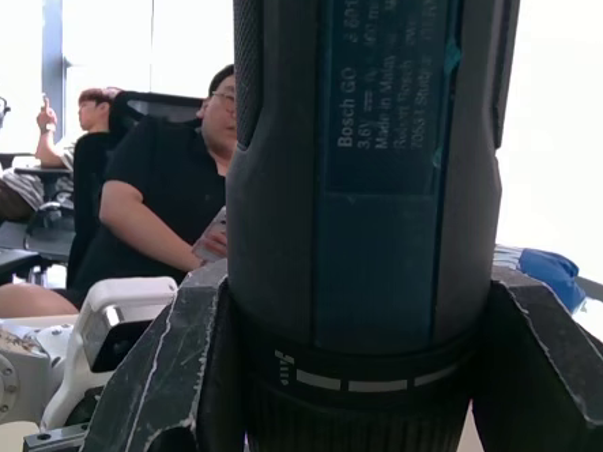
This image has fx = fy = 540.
<question>Compute the depth of the spot at (237, 42) in camera coordinates. Tell me briefly.</question>
<answer>Looking through the camera, the spot at (237, 42) is about 2.6in away.</answer>
<question>Compute the depth of the spot at (384, 298) in camera coordinates. Tell me briefly.</question>
<answer>Looking through the camera, the spot at (384, 298) is about 2.6in away.</answer>
<question>Compute the depth of the spot at (331, 328) in camera coordinates. Tell me briefly.</question>
<answer>Looking through the camera, the spot at (331, 328) is about 2.7in away.</answer>
